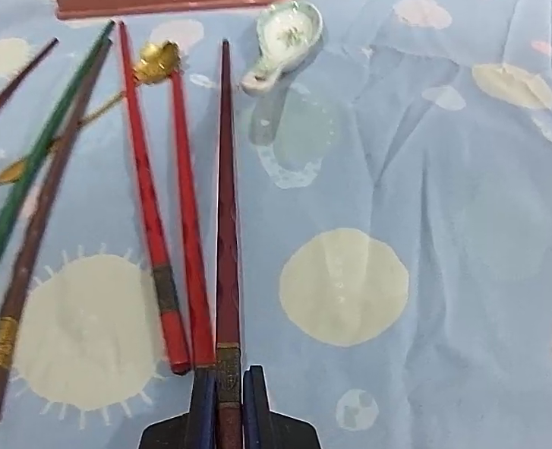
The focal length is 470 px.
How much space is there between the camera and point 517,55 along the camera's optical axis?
25.8 centimetres

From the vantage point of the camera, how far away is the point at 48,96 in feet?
0.81

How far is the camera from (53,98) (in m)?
0.24

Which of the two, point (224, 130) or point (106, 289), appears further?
point (224, 130)

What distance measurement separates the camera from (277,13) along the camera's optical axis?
0.877 feet

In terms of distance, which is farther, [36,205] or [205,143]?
[205,143]

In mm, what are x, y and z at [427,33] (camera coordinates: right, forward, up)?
(98, 272, 122)

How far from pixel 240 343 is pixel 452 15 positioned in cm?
26.8

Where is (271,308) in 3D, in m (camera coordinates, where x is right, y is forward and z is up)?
(-0.001, 0.162, -0.029)

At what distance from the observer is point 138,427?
134 mm

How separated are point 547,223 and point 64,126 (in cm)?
23.4

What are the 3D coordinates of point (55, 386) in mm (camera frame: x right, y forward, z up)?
(-75, 141, -54)

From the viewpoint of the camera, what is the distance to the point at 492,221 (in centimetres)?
17.9

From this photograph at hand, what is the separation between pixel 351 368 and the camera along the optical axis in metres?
0.15

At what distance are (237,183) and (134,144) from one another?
5.4 cm

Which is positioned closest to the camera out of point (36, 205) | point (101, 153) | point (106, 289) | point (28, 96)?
point (106, 289)

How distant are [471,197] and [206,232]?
0.361 feet

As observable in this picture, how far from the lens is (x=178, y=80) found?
0.24 meters

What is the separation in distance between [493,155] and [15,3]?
39.3 centimetres

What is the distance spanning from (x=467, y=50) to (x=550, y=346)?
18.7cm

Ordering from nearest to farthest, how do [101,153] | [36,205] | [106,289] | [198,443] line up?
[198,443] < [106,289] < [36,205] < [101,153]

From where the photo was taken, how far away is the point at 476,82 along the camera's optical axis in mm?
235

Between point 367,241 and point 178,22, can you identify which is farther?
point 178,22
